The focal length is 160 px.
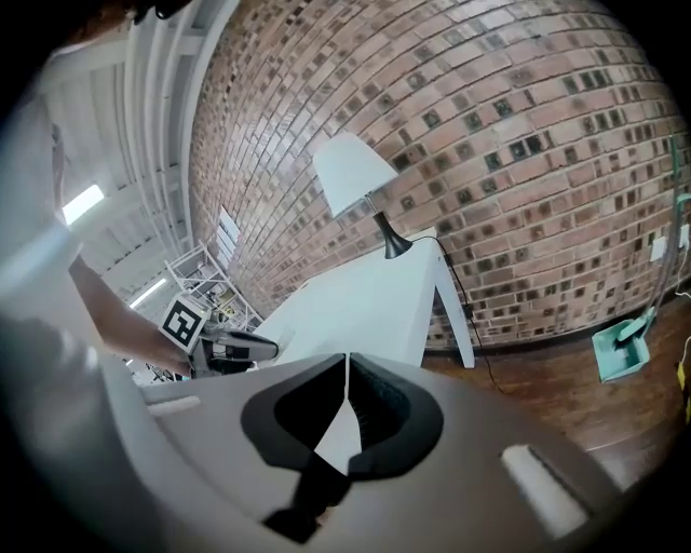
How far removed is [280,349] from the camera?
0.270m

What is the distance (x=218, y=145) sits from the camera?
0.740 metres

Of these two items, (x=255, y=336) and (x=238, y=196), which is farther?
(x=238, y=196)

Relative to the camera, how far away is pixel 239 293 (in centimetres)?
220.4

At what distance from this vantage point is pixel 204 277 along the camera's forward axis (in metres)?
2.011

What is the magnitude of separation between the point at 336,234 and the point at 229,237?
1.272 meters

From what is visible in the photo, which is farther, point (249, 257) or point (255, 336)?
point (249, 257)

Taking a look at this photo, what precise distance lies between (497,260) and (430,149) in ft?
1.375

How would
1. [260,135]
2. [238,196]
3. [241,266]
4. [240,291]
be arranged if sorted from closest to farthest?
[260,135] → [238,196] → [241,266] → [240,291]

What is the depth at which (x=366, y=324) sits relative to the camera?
0.287 m

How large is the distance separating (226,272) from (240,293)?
0.378m

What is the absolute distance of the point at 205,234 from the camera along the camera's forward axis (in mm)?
1765

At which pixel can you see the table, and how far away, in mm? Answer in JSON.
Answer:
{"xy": [367, 298], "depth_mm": 368}

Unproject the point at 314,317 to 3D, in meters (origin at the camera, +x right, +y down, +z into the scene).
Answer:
(-0.097, 0.124, 0.460)

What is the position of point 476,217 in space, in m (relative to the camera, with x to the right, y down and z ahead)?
(0.396, -0.175, 0.411)

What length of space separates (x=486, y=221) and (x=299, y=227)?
0.803 meters

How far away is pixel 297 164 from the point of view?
605 mm

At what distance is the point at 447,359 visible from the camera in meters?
0.809

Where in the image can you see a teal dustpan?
(625, 349)
